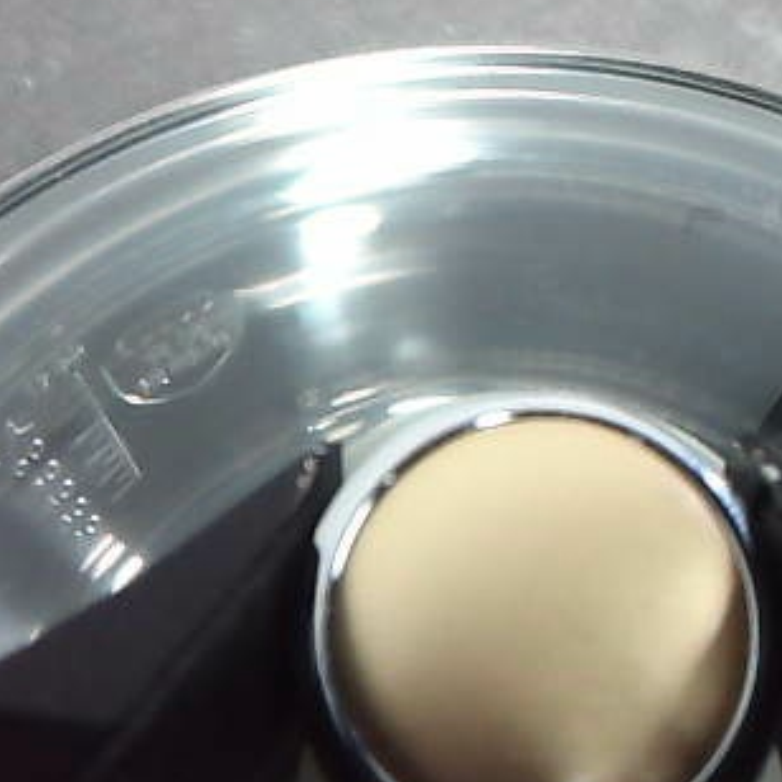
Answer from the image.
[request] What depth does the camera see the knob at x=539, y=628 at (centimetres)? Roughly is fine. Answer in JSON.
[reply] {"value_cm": 10}
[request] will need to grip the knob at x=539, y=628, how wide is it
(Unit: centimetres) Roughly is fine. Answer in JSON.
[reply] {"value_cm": 3}
